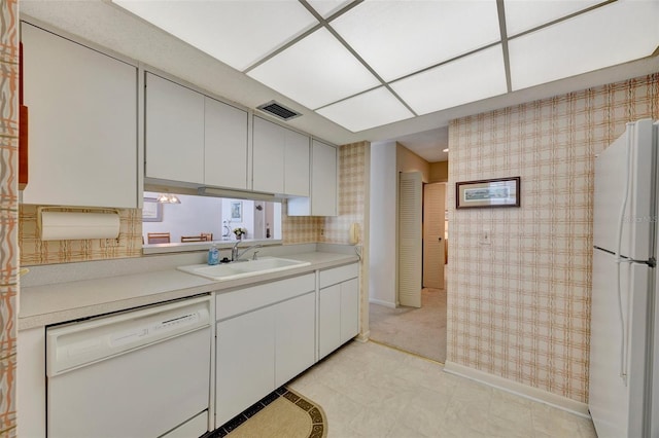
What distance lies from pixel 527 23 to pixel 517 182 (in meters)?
1.21

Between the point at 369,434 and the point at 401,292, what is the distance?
273 centimetres

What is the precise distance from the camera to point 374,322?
3463 mm

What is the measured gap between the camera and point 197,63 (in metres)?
1.54

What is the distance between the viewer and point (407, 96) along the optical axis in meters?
1.91

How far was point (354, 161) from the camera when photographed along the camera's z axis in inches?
120

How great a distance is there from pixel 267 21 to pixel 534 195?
2204mm

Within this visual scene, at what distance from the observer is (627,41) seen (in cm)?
134

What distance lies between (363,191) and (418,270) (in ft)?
6.28

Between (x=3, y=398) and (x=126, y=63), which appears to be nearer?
(x=3, y=398)

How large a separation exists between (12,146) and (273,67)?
1.41 meters

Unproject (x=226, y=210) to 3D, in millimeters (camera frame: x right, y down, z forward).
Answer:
(-1501, -127, 3721)

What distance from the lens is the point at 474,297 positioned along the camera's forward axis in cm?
227

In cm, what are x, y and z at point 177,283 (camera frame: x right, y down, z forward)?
(-89, 38, 151)

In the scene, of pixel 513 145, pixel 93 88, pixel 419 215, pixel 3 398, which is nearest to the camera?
pixel 3 398

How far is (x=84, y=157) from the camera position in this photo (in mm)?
1355

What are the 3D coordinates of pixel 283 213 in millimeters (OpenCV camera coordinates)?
(-512, -63, 2867)

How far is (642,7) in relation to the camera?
1.13m

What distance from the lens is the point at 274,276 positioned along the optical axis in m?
1.92

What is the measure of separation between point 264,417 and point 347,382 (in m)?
0.72

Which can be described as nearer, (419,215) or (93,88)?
(93,88)

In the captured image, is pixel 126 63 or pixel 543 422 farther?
pixel 543 422

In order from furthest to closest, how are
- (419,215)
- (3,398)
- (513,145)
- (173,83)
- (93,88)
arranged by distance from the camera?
(419,215) > (513,145) > (173,83) > (93,88) > (3,398)
